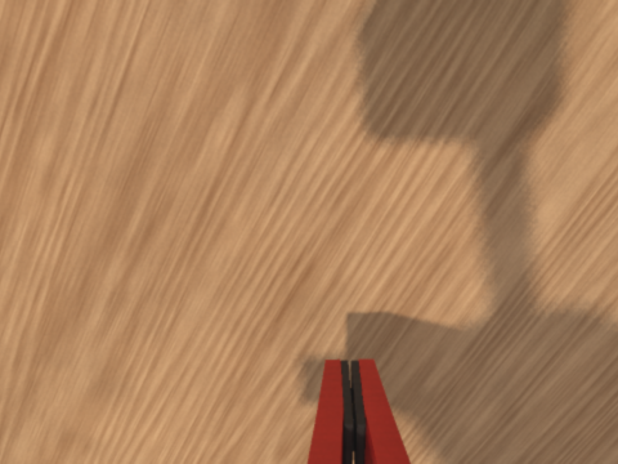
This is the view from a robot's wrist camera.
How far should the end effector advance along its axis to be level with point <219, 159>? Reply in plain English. Moving straight along its axis, the tool tip reaches the level of point <219, 159> after 27 millimetres.
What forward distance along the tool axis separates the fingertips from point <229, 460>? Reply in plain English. For the fingertips to be even with point <229, 460>, the arm must advance 26 millimetres.
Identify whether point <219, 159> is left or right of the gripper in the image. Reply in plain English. To bring the tool in line with point <219, 159>, nudge it left.
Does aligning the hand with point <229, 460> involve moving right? No
